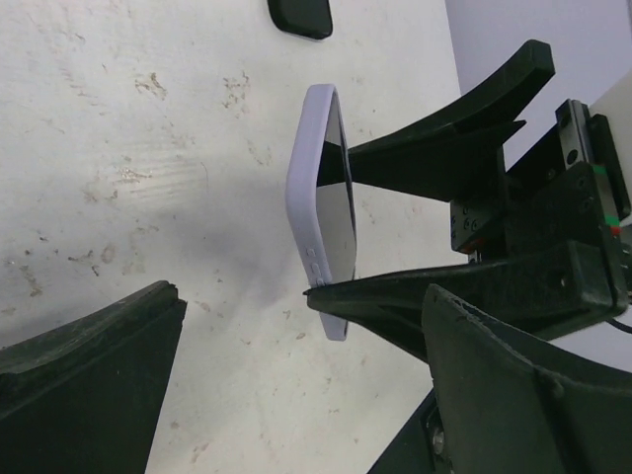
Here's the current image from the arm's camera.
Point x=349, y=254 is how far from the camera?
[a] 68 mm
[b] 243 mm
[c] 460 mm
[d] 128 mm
[b]
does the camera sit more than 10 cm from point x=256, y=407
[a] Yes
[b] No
[a]
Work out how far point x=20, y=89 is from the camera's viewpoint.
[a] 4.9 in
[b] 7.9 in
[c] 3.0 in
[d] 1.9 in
[b]
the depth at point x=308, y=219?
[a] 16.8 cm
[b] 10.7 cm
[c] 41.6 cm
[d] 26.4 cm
[a]
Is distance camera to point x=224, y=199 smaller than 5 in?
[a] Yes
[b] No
[b]
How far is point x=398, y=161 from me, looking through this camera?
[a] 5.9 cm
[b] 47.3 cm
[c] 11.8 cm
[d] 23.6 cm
[d]
